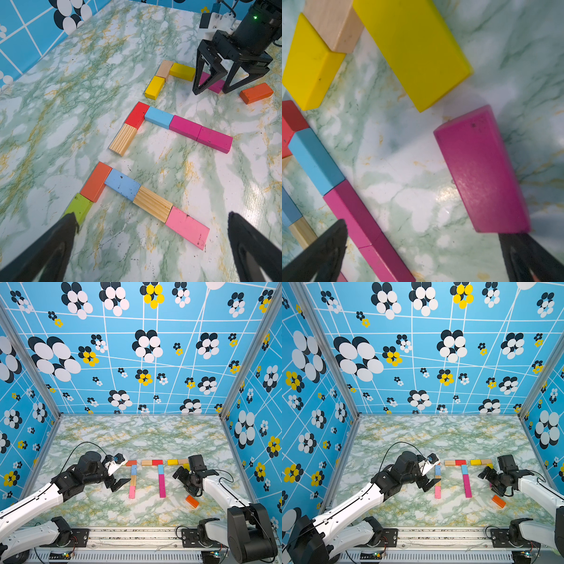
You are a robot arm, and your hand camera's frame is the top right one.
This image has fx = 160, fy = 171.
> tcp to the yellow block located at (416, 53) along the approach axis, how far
1.7 cm
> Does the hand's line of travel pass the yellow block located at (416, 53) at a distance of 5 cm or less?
no
